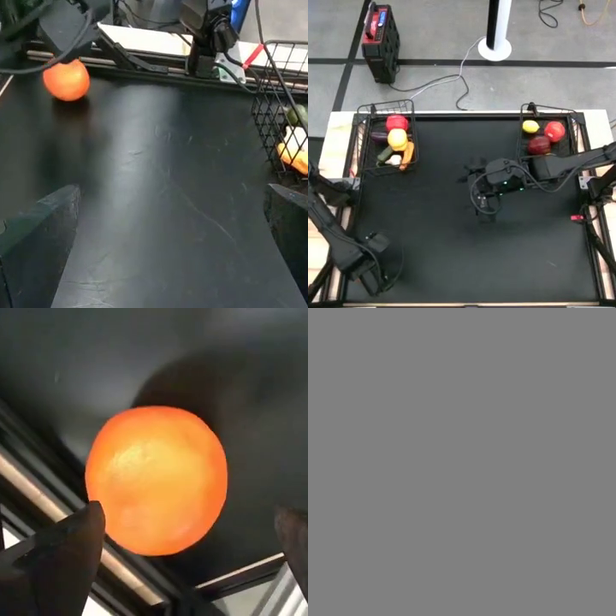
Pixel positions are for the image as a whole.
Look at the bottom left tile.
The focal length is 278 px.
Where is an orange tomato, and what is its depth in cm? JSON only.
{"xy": [157, 480], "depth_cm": 11.7}
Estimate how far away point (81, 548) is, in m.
0.08
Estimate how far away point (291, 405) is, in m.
0.15
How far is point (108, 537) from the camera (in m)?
0.20
